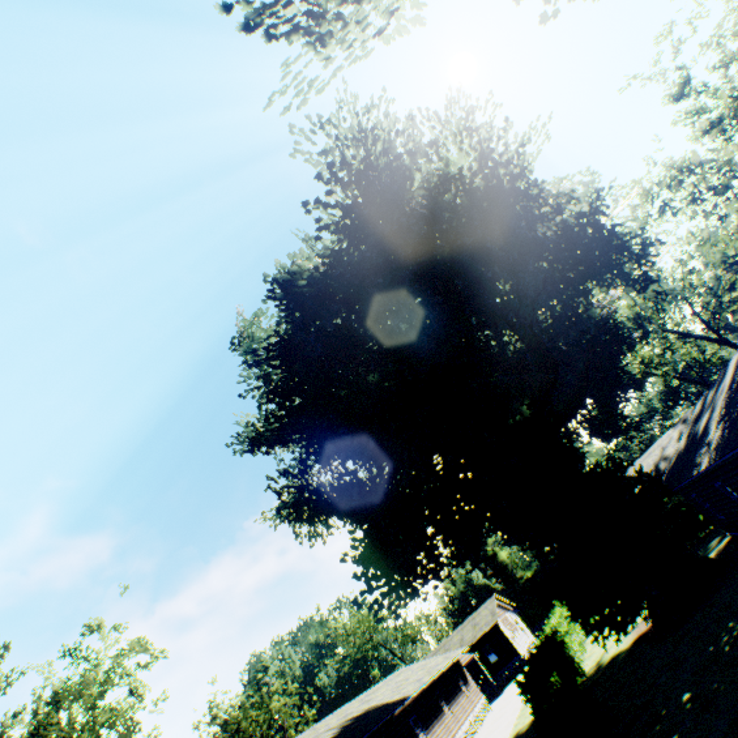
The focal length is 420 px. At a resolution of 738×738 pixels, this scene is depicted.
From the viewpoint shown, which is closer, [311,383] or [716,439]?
[716,439]

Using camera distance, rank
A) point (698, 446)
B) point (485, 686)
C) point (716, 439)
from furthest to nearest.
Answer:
point (485, 686), point (698, 446), point (716, 439)

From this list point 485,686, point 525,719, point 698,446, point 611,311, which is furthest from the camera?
point 485,686

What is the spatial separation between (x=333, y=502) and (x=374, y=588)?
18.8 feet

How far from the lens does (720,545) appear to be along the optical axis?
2227 cm

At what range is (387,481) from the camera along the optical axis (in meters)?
25.6

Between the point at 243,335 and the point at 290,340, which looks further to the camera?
the point at 243,335

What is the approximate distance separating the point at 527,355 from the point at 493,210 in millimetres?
16757

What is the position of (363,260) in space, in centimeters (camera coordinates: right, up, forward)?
(-24, 496, 1934)

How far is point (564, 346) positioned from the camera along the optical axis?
2698 cm

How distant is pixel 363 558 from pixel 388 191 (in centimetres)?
2069

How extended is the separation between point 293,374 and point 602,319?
20.5 metres

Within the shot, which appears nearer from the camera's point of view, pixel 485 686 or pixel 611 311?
pixel 611 311

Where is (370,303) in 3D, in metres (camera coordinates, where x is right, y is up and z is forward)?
(0.06, 3.29, 21.23)

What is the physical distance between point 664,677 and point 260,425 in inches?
1028

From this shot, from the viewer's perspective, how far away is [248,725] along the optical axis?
2281 inches

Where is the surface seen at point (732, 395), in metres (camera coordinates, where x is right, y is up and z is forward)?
(12.92, -0.93, 14.60)

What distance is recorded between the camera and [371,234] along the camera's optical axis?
15770mm

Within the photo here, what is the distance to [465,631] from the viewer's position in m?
45.8

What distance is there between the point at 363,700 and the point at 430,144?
3421 cm

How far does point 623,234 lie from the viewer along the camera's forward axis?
22100 mm

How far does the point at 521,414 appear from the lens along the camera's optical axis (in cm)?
2302

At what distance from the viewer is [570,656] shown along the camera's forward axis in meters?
20.8
